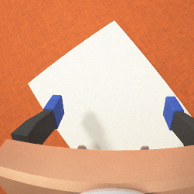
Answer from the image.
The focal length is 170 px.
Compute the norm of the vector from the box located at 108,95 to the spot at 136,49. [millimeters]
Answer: about 64 mm
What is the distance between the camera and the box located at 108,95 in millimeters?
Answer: about 188 mm
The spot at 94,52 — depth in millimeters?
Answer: about 193 mm
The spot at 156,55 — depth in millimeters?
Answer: about 221 mm
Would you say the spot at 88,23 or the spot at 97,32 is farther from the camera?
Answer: the spot at 88,23
